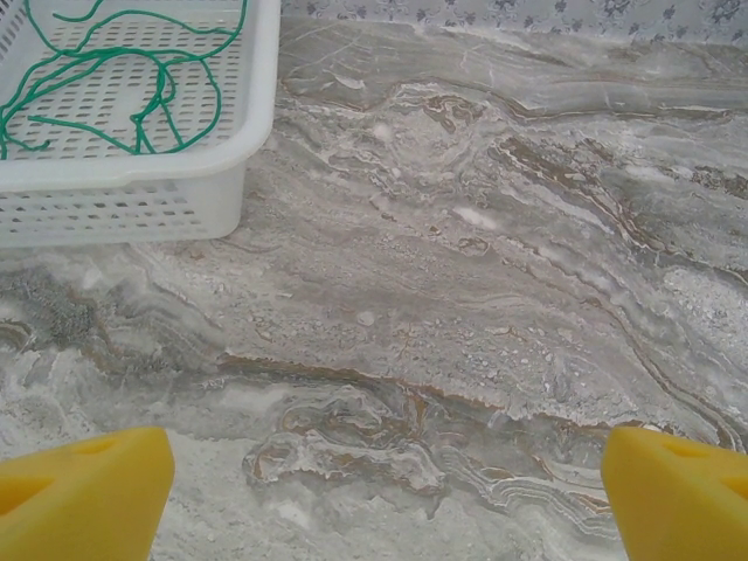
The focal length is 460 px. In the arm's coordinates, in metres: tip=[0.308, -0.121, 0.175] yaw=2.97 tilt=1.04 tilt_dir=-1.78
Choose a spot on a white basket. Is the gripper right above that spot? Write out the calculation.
White basket: at (78, 192)
Going straight down, the gripper lands at: (361, 532)
Error right in the image ≈ -0.144 m
Error up in the image ≈ 0.133 m
Image right, in the arm's axes = (cos(yaw), sin(yaw)) = (cos(2.97), sin(2.97)) = (-0.985, 0.171)
Image up, in the arm's axes = (-sin(yaw), cos(yaw)) = (-0.171, -0.985)
Move = error right × image right + error up × image up = -0.144 × (-0.985, 0.171) + 0.133 × (-0.171, -0.985) = (0.119, -0.156) m
Target = tip + move = (0.308, -0.121) + (0.119, -0.156) = (0.427, -0.277) m
Distance to move = √(0.119² + (-0.156)²) = 0.196 m
Lined up (within 0.02 m)? 0.196 ≥ 0.02, so no
